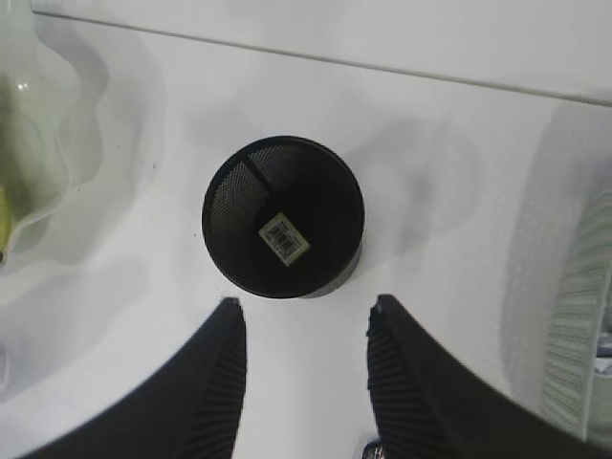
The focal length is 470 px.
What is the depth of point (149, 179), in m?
0.359
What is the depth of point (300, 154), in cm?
25.9
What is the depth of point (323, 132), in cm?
34.8
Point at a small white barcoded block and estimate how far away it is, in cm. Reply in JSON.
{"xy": [285, 240], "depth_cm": 32.7}
